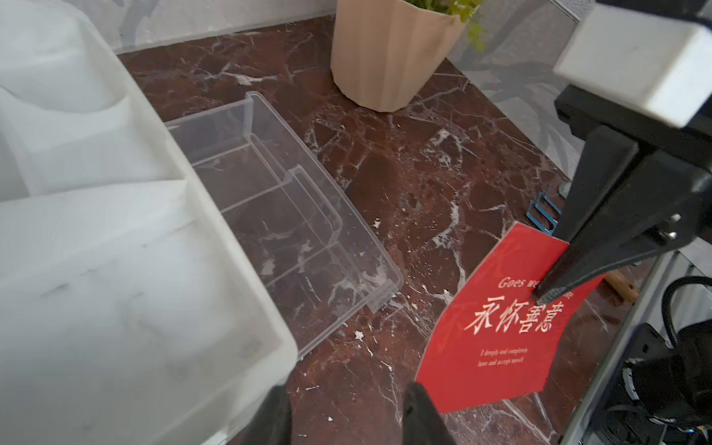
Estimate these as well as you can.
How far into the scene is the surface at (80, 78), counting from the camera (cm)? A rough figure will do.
about 20 cm
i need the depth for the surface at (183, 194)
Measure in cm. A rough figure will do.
about 18 cm
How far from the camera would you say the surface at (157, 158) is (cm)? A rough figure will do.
about 19 cm
